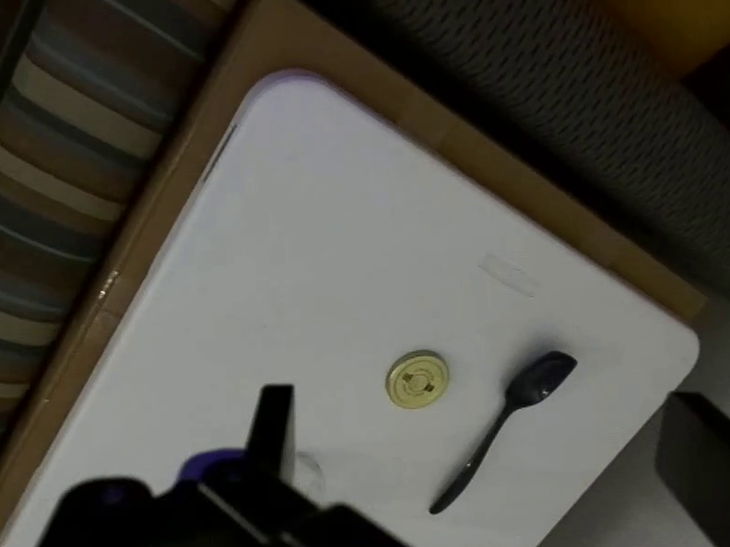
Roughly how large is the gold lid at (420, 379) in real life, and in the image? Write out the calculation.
Physical size ~ 6.7 cm
Endpoints: (386, 379), (448, 379)
Apparent size = 448 - 386 = 62 px
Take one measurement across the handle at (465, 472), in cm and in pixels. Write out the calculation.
Physical size ~ 16.2 cm
Endpoints: (435, 514), (514, 407)
Apparent size = sqrt((514 - 435)**2 + (514 - 407)**2) = 133 px
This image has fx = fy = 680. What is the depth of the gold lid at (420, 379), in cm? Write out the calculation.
Distance = focal length * physical size / apparent size = 680 * 6.7 / 62 = 73.5 cm
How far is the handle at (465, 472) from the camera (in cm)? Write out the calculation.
Distance = focal length * physical size / apparent size = 680 * 16.2 / 133 = 82.8 cm
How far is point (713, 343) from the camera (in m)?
1.048
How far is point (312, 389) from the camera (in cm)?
67.8
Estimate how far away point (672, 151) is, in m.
0.716
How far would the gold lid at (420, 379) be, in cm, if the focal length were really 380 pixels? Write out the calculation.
Distance = focal length * physical size / apparent size = 380 * 6.7 / 62 = 41.1 cm
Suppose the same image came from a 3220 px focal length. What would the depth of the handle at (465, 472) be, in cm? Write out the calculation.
Distance = focal length * physical size / apparent size = 3220 * 16.2 / 133 = 392.2 cm
